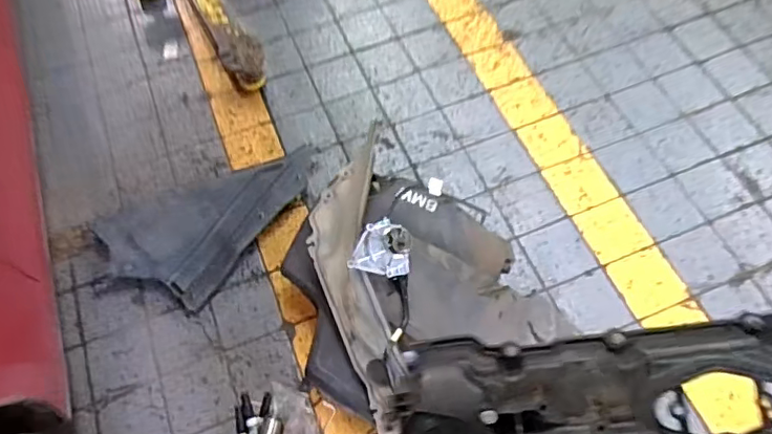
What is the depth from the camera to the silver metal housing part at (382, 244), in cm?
127.9
